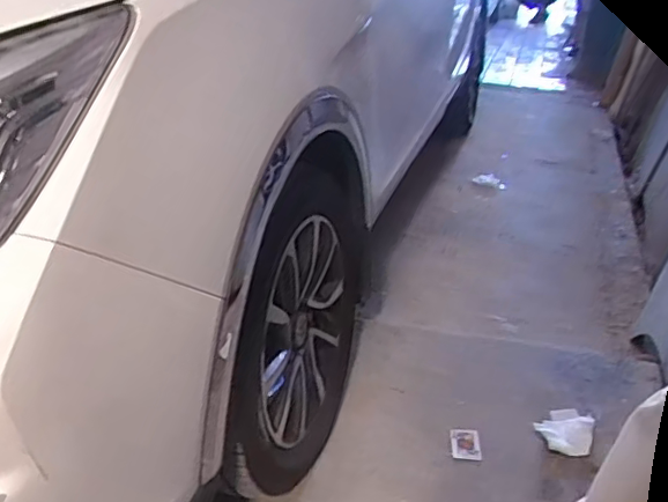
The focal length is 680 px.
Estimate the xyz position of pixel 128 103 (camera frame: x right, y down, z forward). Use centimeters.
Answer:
(-40.1, -28.8, 131.8)

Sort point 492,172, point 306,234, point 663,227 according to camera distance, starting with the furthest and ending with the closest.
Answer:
1. point 492,172
2. point 663,227
3. point 306,234

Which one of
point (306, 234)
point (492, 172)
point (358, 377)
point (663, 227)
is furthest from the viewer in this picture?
point (492, 172)

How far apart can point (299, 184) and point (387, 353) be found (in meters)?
0.396

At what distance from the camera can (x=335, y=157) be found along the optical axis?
113.3 cm

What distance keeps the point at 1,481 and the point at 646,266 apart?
129.1 cm

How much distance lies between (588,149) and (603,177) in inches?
3.08

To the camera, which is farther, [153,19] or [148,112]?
[148,112]

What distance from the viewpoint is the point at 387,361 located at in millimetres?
1352

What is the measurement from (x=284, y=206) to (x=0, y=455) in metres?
0.794

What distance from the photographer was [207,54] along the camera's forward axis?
117.3 cm

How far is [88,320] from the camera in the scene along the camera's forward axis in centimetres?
66.4

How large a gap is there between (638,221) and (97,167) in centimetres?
123.2

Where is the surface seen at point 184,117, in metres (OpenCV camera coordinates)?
(-0.316, -0.282, 1.425)

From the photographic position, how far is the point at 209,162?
1607mm

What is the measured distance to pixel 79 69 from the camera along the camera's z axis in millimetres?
642

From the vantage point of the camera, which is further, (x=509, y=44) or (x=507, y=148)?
(x=509, y=44)

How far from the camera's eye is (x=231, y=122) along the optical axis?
58.69 inches

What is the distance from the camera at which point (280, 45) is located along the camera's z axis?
1219 millimetres

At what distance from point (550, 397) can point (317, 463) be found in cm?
41.9

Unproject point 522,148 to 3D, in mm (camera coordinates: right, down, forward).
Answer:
(468, -253, 1673)

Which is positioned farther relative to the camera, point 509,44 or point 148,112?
point 509,44

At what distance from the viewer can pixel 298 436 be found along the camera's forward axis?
1.144 m
